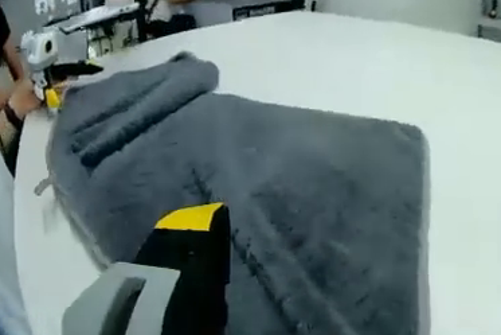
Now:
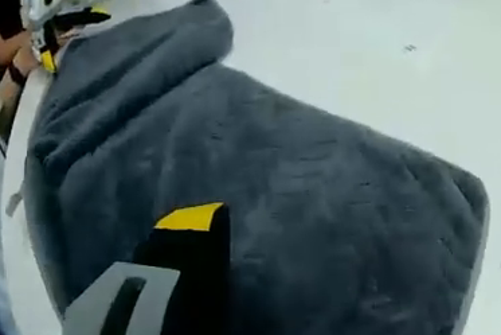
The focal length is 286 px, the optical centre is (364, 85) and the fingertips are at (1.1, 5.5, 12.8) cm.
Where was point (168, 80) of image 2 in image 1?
[176, 101]
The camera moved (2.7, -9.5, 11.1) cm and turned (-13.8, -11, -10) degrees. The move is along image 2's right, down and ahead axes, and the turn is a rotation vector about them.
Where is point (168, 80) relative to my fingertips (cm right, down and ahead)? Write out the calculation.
In image 1: (176, 101)
Lens distortion: large, but it mostly cancels out here
With the camera's turn undone = (176, 101) rotated by (13.8, 11, 10) degrees = (249, 7)
Parallax in x = 249 - 168 = 81 px
Pixels from centre = 249 - 364 = -115 px
Depth = (focal length * move right - pixels from centre * move ahead) / parallax = (286 * 2.7 - (-115) * 11.1) / 81 = (772.2 - (-1276.5)) / 81 = 2048.7 / 81 = 25.3 cm
Right of the camera ~ -20.9 cm
Down from the camera ~ -0.6 cm
Offset = (right, down, depth) - fingertips = (-20.9, -0.6, 25.3) - (1.1, 5.5, 12.8) = (-22.0, -6.1, 12.5) cm
Would closing now pinch that exact spot? no
